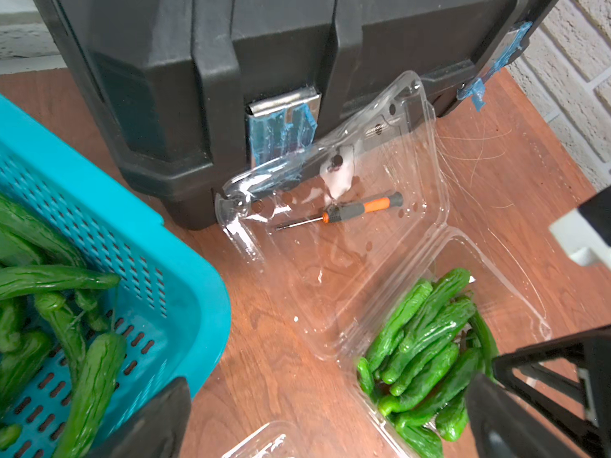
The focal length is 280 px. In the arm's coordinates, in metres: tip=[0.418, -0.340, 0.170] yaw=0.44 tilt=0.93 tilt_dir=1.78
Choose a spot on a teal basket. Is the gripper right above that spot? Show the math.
Teal basket: at (180, 269)
Spot straight below the gripper: (280, 366)
Error right in the picture ~ -0.064 m
Error up in the picture ~ 0.043 m
Picture right, in the arm's axes = (cos(yaw), sin(yaw)) = (cos(0.44), sin(0.44)) = (0.905, 0.426)
Picture up, in the arm's axes = (-sin(yaw), cos(yaw)) = (-0.426, 0.905)
Move = error right * picture right + error up * picture up = -0.064 * (0.905, 0.426) + 0.043 * (-0.426, 0.905) = (-0.076, 0.012) m
New position = tip + move = (0.418, -0.340) + (-0.076, 0.012) = (0.342, -0.328) m
Length of the move = sqrt((-0.076)**2 + 0.012**2) = 0.077 m
Lined up (within 0.02 m)? 0.077 >= 0.02, so no
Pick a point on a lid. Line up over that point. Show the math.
Lid: at (391, 244)
Spot straight below the gripper: (280, 366)
Error right in the picture ~ 0.108 m
Error up in the picture ~ 0.107 m
Picture right, in the arm's axes = (cos(yaw), sin(yaw)) = (cos(0.44), sin(0.44)) = (0.905, 0.426)
Picture up, in the arm's axes = (-sin(yaw), cos(yaw)) = (-0.426, 0.905)
Move = error right * picture right + error up * picture up = 0.108 * (0.905, 0.426) + 0.107 * (-0.426, 0.905) = (0.052, 0.143) m
New position = tip + move = (0.418, -0.340) + (0.052, 0.143) = (0.470, -0.197) m
Length of the move = sqrt(0.052**2 + 0.143**2) = 0.152 m
Lined up before moving (within 0.02 m)? 0.152 >= 0.02, so no
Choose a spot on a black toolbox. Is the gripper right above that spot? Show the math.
Black toolbox: at (284, 31)
Spot straight below the gripper: (280, 366)
Error right in the picture ~ -0.028 m
Error up in the picture ~ 0.128 m
Picture right, in the arm's axes = (cos(yaw), sin(yaw)) = (cos(0.44), sin(0.44)) = (0.905, 0.426)
Picture up, in the arm's axes = (-sin(yaw), cos(yaw)) = (-0.426, 0.905)
Move = error right * picture right + error up * picture up = -0.028 * (0.905, 0.426) + 0.128 * (-0.426, 0.905) = (-0.080, 0.104) m
New position = tip + move = (0.418, -0.340) + (-0.080, 0.104) = (0.338, -0.236) m
Length of the move = sqrt((-0.080)**2 + 0.104**2) = 0.131 m
Lined up (within 0.02 m)? 0.131 >= 0.02, so no
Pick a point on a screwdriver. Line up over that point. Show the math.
Screwdriver: at (352, 211)
Spot straight below the gripper: (280, 366)
Error right in the picture ~ 0.065 m
Error up in the picture ~ 0.136 m
Picture right, in the arm's axes = (cos(yaw), sin(yaw)) = (cos(0.44), sin(0.44)) = (0.905, 0.426)
Picture up, in the arm's axes = (-sin(yaw), cos(yaw)) = (-0.426, 0.905)
Move = error right * picture right + error up * picture up = 0.065 * (0.905, 0.426) + 0.136 * (-0.426, 0.905) = (0.001, 0.151) m
New position = tip + move = (0.418, -0.340) + (0.001, 0.151) = (0.419, -0.189) m
Length of the move = sqrt(0.001**2 + 0.151**2) = 0.151 m
Lined up before moving (within 0.02 m)? 0.151 >= 0.02, so no
